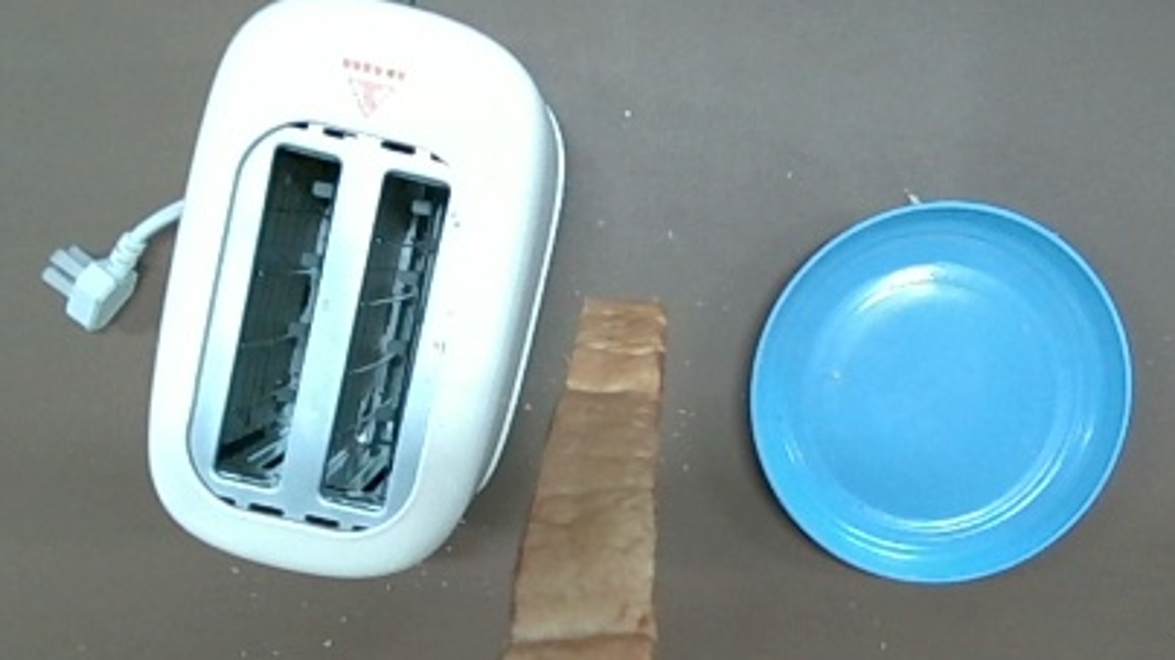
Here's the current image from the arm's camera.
Q1. In the picture, is the toaster further left or further right than the blue plate near (937, 399)? Format: JSON
A1. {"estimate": "left"}

Q2. Down or up: in the picture, where is the toaster compared with the blue plate near (937, 399)? Format: JSON
A2. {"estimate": "up"}

Q3. Can you tell me if the blue plate near (937, 399) is narrow enough for a gripper that opens to 300 millimeters? Format: JSON
A3. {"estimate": true}

